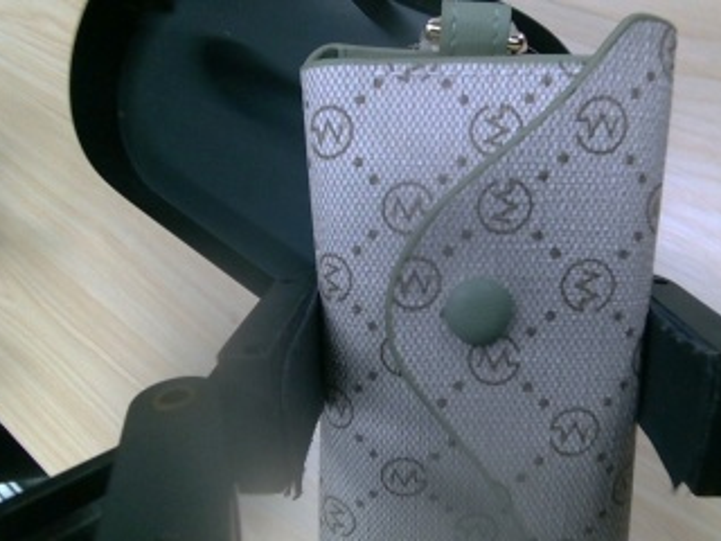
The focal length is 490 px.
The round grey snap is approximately 1.0 centimetres in width.
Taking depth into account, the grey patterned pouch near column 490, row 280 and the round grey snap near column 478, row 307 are 0.4 centimetres apart.
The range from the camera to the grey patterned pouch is 7.2 centimetres.
